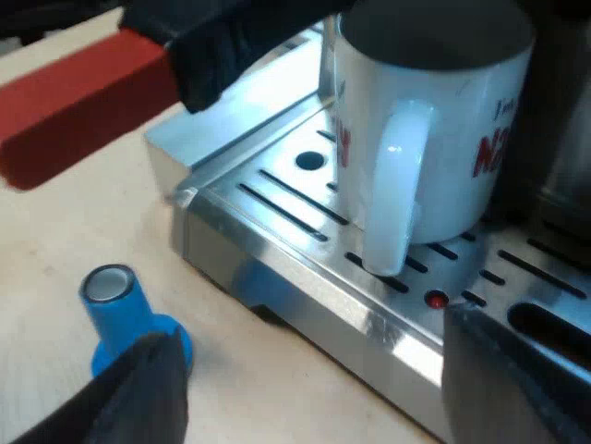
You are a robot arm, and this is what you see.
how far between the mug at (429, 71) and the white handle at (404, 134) About 0.027 metres.
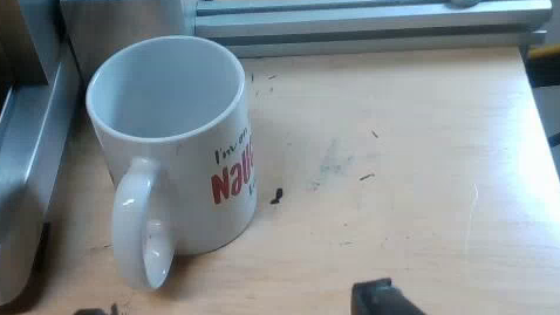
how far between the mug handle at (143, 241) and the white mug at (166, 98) About 0.105 metres.
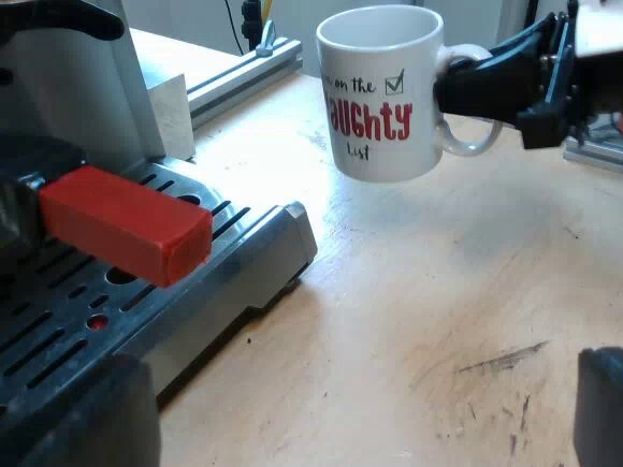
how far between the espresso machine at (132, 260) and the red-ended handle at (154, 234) About 0.011 metres.
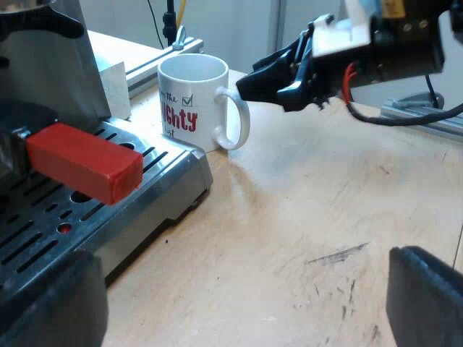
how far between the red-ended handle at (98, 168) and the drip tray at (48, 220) About 0.200 metres.
